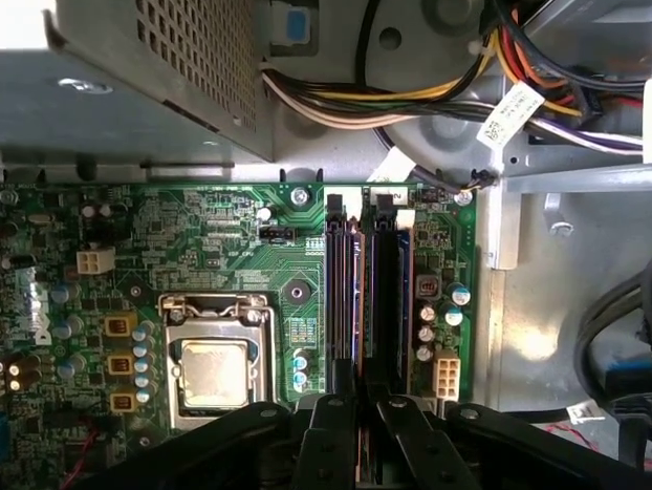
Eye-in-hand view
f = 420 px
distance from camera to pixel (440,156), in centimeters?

Around 19.2 centimeters.

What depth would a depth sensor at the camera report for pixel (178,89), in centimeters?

Around 7.5 centimeters.

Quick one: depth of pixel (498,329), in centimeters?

Around 20.7 centimeters.

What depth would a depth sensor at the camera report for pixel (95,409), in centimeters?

Around 19.9 centimeters.

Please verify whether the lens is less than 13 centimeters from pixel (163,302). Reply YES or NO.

NO.

